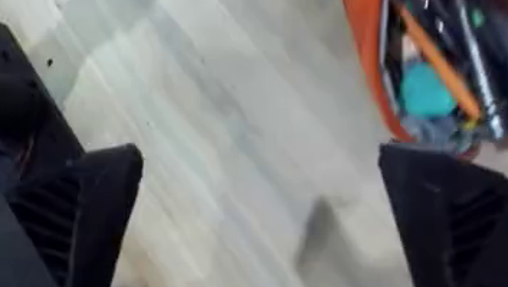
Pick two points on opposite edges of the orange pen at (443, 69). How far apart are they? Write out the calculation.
Real size ≈ 10.8 cm
Endpoints: (394, 0), (480, 119)
Size in the image = √((480 - 394)² + (119 - 0)²) = 147 px
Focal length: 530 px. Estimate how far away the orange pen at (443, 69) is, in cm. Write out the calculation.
Distance = focal length · real size / size in the image = 530 · 10.8 / 147 = 38.9 cm
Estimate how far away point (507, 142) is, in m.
0.394
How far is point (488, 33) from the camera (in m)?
0.377
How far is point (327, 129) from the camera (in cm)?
44.1
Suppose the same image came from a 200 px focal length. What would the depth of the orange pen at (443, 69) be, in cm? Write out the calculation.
Distance = focal length · real size / size in the image = 200 · 10.8 / 147 = 14.7 cm
